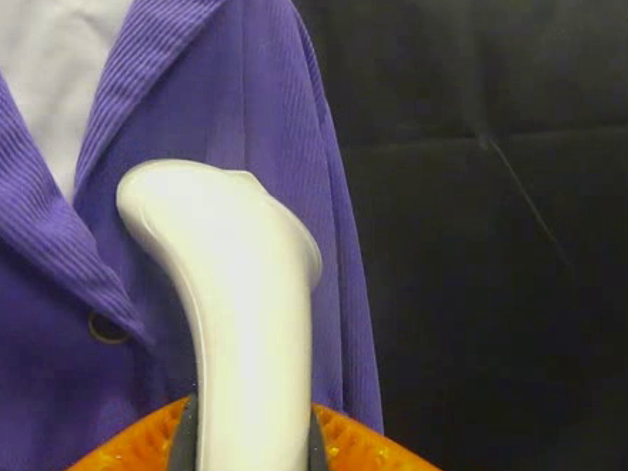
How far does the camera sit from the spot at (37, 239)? 15.3 cm
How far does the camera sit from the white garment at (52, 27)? 18.4 cm
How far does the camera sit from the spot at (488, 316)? 62.0 cm
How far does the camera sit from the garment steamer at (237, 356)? 12.8 cm
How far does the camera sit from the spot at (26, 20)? 17.7 cm
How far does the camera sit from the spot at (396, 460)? 10.7 cm
